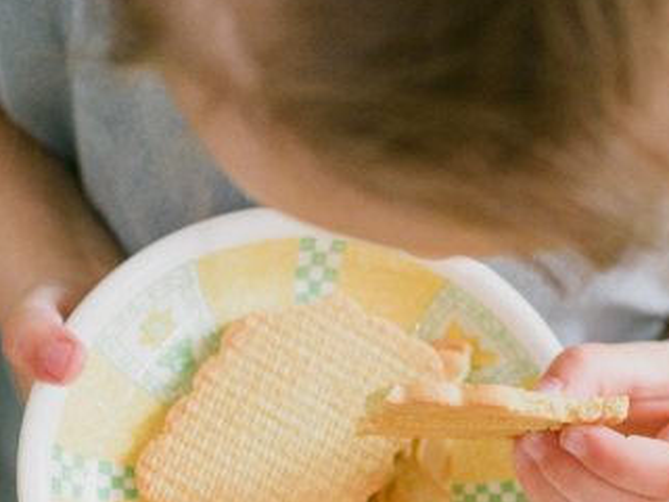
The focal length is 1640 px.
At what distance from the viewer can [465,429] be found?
0.56 m

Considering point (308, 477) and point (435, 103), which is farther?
point (308, 477)

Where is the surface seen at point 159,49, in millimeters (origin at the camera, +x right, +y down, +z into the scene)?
(-47, -54, 452)

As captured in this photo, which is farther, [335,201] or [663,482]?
[663,482]

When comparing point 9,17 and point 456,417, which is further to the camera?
point 9,17

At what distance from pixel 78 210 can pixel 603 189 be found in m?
0.37

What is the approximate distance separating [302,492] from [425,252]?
17 cm

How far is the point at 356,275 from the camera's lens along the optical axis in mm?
655

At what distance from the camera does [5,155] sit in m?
0.73

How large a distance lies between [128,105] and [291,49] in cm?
27

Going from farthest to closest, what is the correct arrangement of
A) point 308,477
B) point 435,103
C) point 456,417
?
point 308,477 → point 456,417 → point 435,103

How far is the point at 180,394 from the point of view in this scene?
638mm

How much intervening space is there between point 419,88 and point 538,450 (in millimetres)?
229

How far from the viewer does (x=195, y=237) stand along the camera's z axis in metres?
0.63

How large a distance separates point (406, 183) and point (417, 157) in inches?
0.6

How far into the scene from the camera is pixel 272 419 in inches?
24.8

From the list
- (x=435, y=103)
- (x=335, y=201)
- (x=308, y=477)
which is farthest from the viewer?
(x=308, y=477)

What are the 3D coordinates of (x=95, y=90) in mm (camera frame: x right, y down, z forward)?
(-93, -63, 662)

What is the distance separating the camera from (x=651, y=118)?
15.7 inches

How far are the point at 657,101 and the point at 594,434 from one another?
191 mm

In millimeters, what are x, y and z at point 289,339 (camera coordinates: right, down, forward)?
(-17, 34, 639)

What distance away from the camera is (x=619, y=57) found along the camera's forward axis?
0.38 m

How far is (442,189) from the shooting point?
412 millimetres
